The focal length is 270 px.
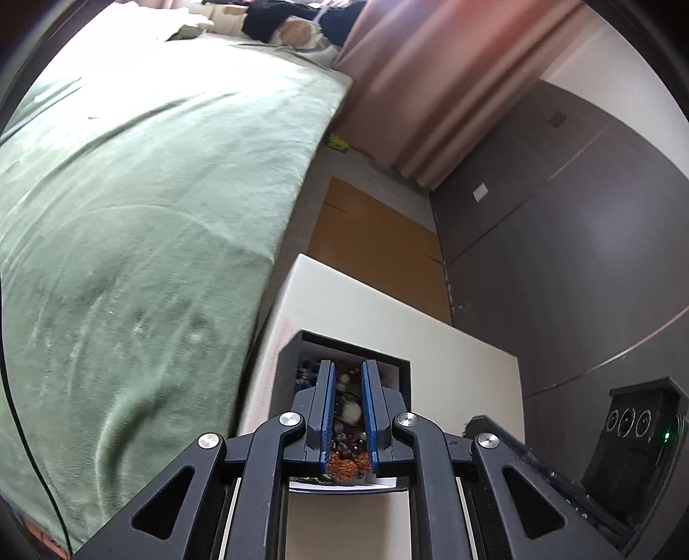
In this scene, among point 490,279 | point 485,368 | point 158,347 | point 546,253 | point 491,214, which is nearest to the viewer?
point 158,347

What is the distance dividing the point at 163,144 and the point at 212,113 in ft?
0.47

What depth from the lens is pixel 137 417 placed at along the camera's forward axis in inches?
5.37

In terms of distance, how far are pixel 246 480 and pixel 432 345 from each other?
309 mm

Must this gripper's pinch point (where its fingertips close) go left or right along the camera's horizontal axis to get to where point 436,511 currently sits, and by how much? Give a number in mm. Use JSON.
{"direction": "right", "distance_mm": 20}

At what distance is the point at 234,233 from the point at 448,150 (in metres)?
1.45

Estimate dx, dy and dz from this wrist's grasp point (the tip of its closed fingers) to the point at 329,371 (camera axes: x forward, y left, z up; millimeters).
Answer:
(-21, 7, 4)

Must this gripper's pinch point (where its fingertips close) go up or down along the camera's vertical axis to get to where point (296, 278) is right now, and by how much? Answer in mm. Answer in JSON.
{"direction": "up", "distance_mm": 57}

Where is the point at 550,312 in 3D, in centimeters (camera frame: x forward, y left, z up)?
(65.1, -63.8, -4.2)

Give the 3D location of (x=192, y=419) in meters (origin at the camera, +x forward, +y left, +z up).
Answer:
(0.163, 0.117, -0.092)

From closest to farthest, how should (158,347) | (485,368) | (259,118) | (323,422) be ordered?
(323,422) → (158,347) → (485,368) → (259,118)

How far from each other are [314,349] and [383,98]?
1.42m

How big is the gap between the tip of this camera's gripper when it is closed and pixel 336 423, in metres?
0.10

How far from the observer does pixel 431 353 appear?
12.59 inches

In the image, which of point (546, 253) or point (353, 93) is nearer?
point (546, 253)

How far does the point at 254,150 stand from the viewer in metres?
0.35

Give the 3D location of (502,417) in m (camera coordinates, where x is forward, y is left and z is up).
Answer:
(0.329, -0.239, -0.181)

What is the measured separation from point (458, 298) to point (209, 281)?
3.461 feet

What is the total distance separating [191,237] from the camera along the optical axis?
23.2 cm

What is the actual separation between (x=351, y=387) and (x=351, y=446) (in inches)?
1.99

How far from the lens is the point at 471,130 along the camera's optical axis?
3.701ft

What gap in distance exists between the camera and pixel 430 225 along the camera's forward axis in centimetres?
140.0

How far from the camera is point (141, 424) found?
0.14 m

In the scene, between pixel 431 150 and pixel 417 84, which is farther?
pixel 431 150

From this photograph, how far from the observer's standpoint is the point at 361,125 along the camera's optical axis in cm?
123.8

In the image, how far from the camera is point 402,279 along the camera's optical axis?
1053 millimetres
